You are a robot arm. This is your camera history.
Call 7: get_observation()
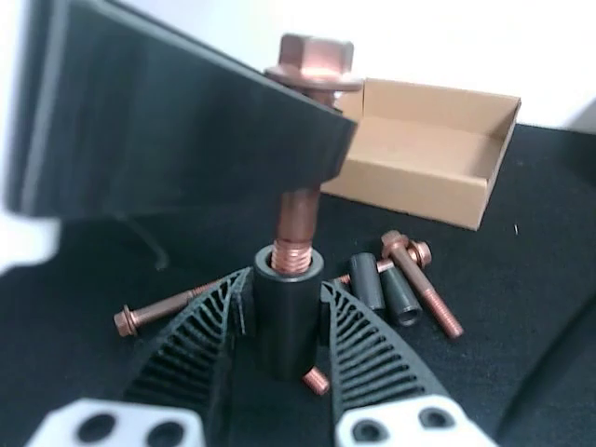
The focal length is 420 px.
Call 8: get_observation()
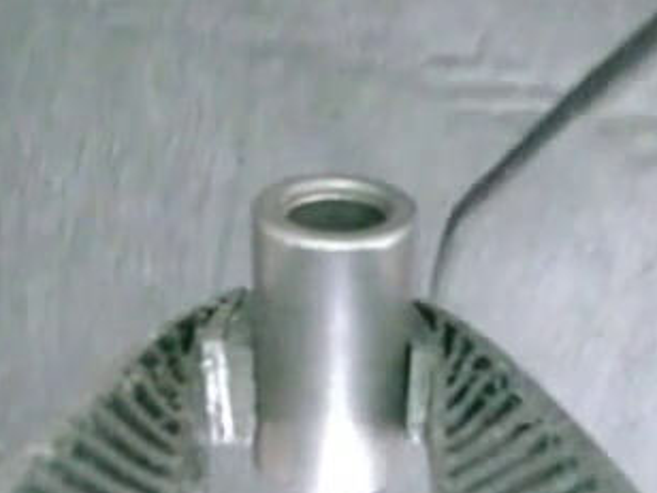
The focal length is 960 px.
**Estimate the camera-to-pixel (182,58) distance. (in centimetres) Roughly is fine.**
In camera coordinates, pixel (182,58) has a depth of 23 cm.

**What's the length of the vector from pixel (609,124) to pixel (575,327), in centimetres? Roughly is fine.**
The Euclidean distance from pixel (609,124) to pixel (575,327) measures 5 cm.

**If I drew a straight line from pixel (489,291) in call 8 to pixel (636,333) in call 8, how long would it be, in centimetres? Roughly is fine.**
Between pixel (489,291) in call 8 and pixel (636,333) in call 8, the distance is 4 cm.

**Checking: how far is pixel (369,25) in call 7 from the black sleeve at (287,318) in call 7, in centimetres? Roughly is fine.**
Taking depth into account, pixel (369,25) in call 7 and the black sleeve at (287,318) in call 7 are 40 cm apart.

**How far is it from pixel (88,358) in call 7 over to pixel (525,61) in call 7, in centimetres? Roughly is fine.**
Going straight from pixel (88,358) in call 7 to pixel (525,61) in call 7 covers 42 cm.

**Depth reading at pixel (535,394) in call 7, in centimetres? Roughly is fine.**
The z-distance from the camera to pixel (535,394) in call 7 is 21 cm.

